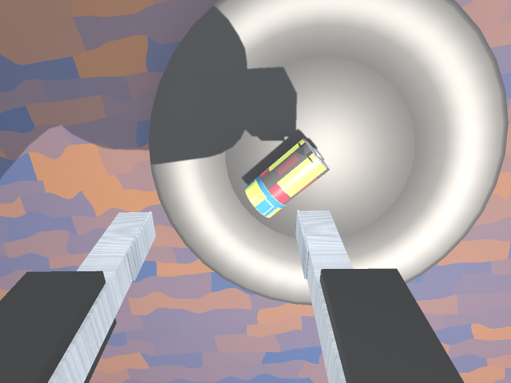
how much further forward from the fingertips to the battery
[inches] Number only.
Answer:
2.5
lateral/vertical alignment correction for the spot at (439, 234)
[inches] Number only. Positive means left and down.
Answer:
(-5.4, +2.0)
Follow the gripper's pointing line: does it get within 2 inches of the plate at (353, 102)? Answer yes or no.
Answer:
No
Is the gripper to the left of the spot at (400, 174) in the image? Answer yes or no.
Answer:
Yes
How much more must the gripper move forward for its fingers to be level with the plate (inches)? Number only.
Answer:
3.5
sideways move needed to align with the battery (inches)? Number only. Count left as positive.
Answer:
-1.3
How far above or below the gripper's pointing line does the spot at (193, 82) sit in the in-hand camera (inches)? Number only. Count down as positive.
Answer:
-1.8
